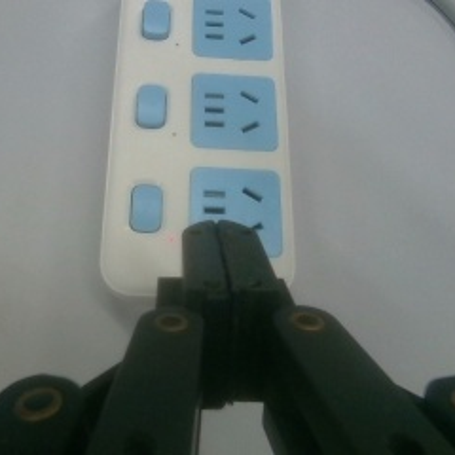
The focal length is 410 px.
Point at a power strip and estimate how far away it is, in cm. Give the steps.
Pixel: (198, 154)
Edge pixels: (110, 147), (287, 147)
Apparent size = 287 - 110 = 177 px
True size ≈ 6.9 cm
Distance from the camera = focal length · true size / apparent size = 410 · 6.9 / 177 = 16.0 cm
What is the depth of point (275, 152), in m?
0.160
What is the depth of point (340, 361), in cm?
6.2
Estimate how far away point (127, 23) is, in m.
0.175
